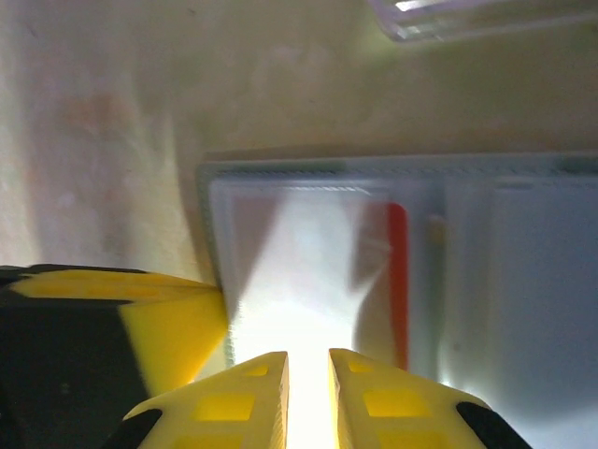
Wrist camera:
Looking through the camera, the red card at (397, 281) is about 0.09 m away.
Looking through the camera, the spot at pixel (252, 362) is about 0.08 m away.
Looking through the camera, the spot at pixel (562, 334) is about 0.07 m away.
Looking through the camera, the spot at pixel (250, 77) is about 0.10 m away.
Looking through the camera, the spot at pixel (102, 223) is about 0.19 m away.
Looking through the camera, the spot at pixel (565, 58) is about 0.06 m away.
